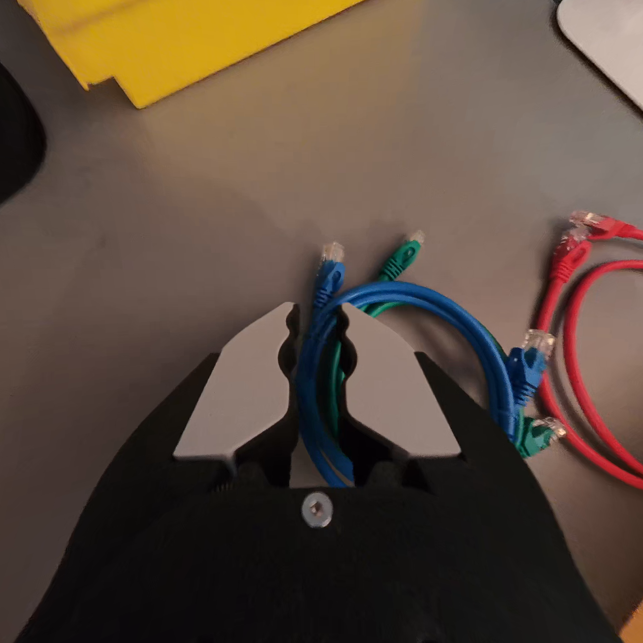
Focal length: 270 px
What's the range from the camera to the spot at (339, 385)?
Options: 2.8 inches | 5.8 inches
5.8 inches
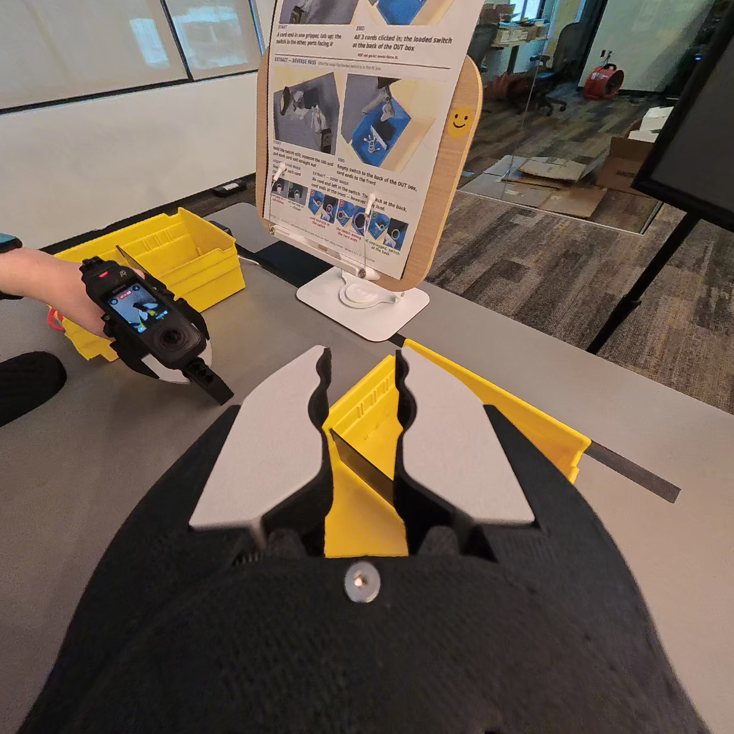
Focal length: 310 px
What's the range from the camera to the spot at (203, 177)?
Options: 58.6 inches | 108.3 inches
108.3 inches
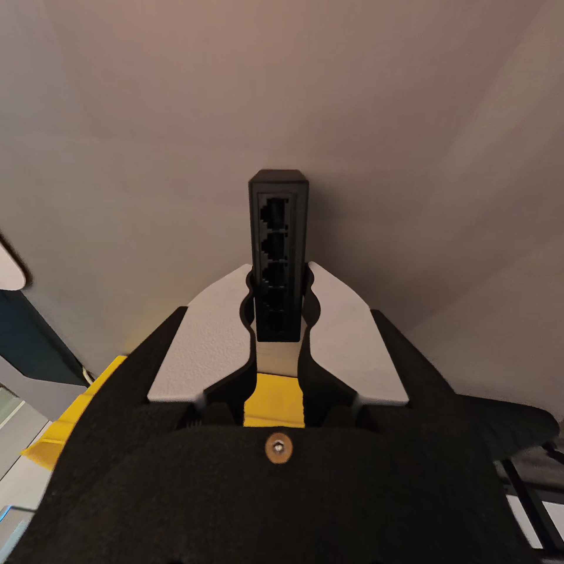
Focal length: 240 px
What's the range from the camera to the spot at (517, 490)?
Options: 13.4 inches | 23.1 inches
23.1 inches
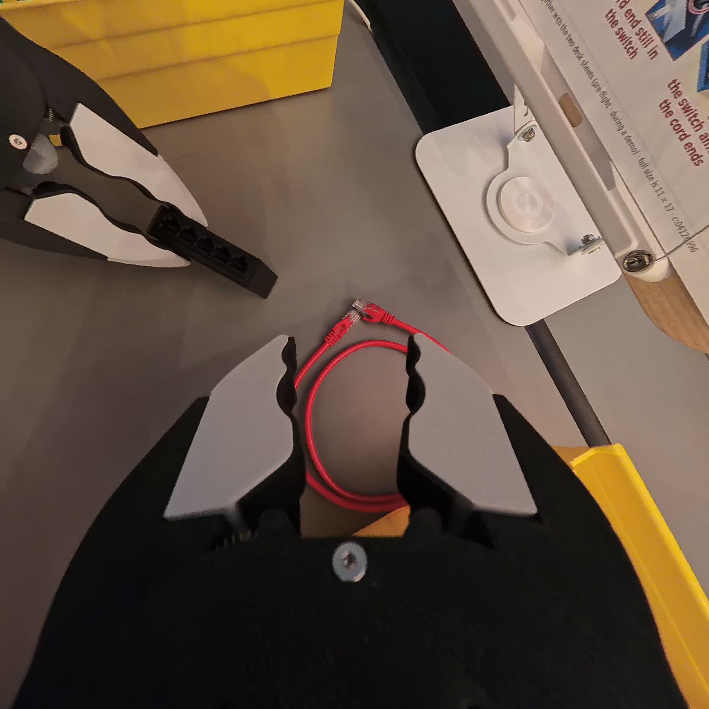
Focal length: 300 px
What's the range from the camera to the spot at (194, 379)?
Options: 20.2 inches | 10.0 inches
10.0 inches
